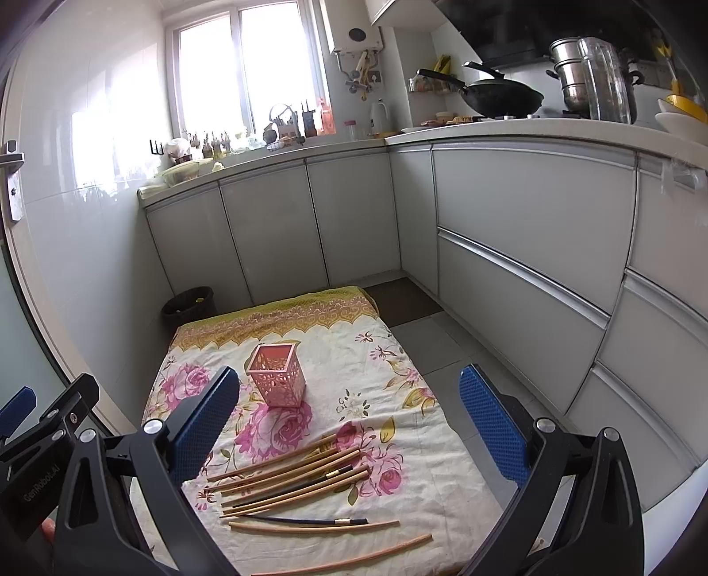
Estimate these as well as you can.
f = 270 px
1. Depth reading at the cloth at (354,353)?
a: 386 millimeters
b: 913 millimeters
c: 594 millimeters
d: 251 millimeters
c
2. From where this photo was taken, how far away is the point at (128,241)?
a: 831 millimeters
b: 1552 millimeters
a
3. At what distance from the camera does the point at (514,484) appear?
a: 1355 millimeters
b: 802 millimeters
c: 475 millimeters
c
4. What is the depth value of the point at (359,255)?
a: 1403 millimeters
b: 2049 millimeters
a
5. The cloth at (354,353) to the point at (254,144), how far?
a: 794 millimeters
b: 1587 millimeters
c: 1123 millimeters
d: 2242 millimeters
b
